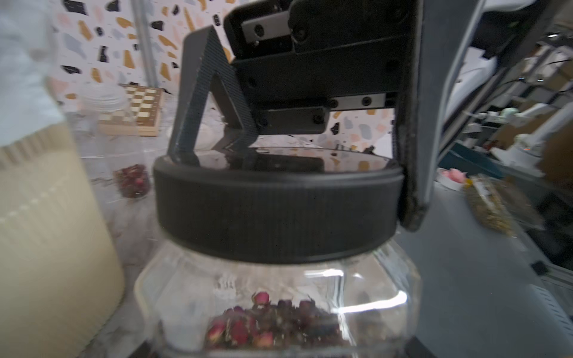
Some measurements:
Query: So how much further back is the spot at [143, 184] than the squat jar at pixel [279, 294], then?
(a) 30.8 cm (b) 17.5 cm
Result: (a) 30.8 cm
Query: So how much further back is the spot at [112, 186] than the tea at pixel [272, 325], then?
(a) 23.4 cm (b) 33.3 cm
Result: (b) 33.3 cm
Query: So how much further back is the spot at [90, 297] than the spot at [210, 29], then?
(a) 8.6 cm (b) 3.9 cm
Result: (a) 8.6 cm
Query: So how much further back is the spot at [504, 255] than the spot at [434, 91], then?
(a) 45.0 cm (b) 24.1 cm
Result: (a) 45.0 cm
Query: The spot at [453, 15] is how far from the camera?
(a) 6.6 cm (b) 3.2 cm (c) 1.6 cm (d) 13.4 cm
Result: (a) 6.6 cm
